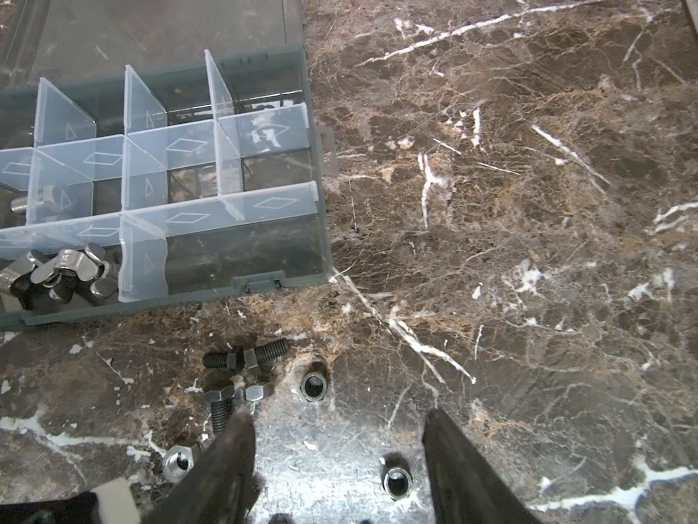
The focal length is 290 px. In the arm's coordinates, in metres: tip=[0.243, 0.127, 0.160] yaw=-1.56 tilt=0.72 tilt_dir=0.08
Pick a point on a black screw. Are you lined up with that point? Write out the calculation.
Black screw: pixel (220, 397)
Spot straight below the gripper: (351, 376)
Error right in the picture ~ -0.098 m
Error up in the picture ~ -0.014 m
Picture right, in the arm's axes = (cos(yaw), sin(yaw)) = (cos(-1.56), sin(-1.56)) = (0.011, -1.000)
Picture up, in the arm's axes = (-sin(yaw), cos(yaw)) = (1.000, 0.011)
Move = error right * picture right + error up * picture up = -0.098 * (0.011, -1.000) + (-0.014) * (1.000, 0.011) = (-0.015, 0.098) m
Target = tip + move = (0.243, 0.127) + (-0.015, 0.098) = (0.228, 0.225) m
Distance to move = sqrt((-0.015)**2 + 0.098**2) = 0.099 m
Lined up (within 0.02 m)? 0.099 >= 0.02, so no
